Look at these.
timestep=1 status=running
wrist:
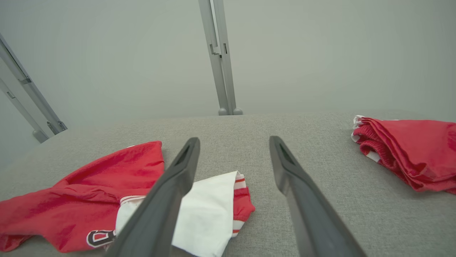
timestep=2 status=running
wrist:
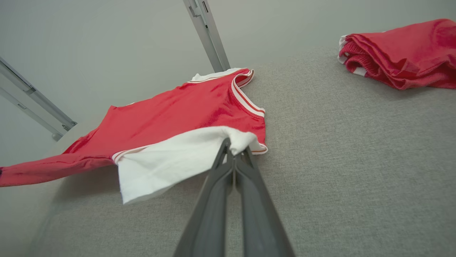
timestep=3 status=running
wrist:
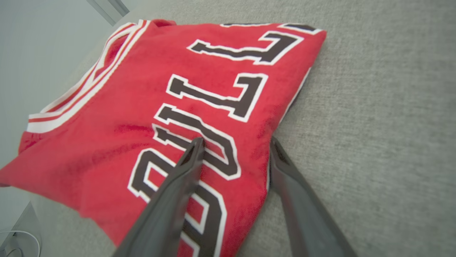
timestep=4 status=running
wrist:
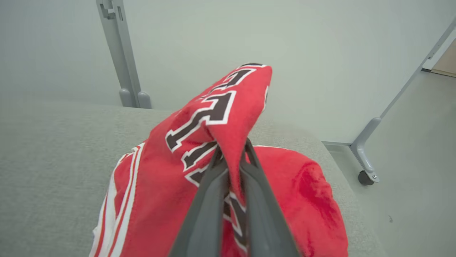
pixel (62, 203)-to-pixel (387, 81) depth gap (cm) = 43
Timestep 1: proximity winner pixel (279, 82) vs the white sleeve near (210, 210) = white sleeve near (210, 210)
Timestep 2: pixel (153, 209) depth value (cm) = 23
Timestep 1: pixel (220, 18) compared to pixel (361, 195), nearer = pixel (361, 195)
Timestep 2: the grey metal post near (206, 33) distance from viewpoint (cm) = 67
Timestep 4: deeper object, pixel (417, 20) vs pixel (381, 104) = pixel (381, 104)
